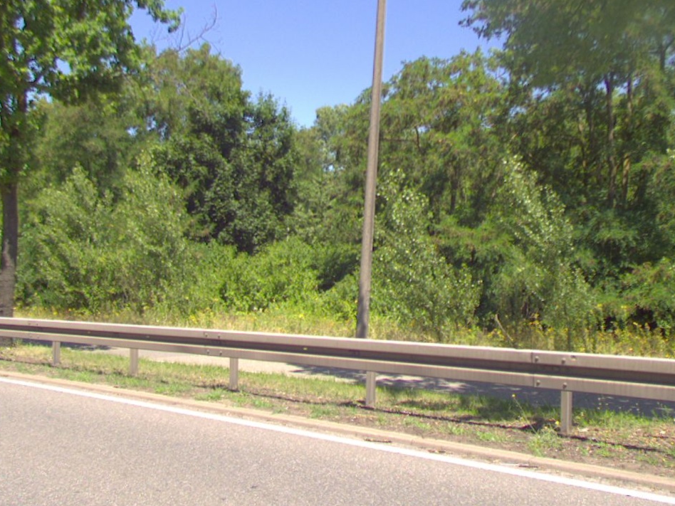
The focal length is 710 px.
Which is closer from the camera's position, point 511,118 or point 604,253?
point 604,253

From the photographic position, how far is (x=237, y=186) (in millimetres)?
30633

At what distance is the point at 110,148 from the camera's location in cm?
3118

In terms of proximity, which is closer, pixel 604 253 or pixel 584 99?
pixel 604 253

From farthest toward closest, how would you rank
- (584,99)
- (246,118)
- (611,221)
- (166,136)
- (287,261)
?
(166,136), (246,118), (287,261), (584,99), (611,221)

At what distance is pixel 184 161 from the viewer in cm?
2946

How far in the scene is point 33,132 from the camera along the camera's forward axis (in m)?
12.8

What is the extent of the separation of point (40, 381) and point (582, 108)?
50.3 ft

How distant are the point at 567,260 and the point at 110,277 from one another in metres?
16.0

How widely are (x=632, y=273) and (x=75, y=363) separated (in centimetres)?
1502

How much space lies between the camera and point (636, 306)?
1642 centimetres

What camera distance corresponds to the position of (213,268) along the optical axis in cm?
2561

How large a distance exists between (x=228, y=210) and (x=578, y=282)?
18678 millimetres

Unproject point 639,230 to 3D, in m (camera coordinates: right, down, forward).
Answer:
(7.43, -0.53, 18.03)

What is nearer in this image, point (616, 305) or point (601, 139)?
point (616, 305)

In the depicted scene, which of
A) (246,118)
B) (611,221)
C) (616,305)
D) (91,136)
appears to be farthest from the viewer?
(246,118)

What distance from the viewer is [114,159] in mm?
31158

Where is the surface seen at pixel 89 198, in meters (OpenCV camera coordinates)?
(-8.99, -1.90, 25.23)

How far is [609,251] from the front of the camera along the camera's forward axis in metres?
19.2

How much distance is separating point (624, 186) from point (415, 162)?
6.60 metres

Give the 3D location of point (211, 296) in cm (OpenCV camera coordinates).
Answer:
(-418, 139, 2331)

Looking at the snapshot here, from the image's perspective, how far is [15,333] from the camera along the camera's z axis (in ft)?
35.8

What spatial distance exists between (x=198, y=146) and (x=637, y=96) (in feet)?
55.4
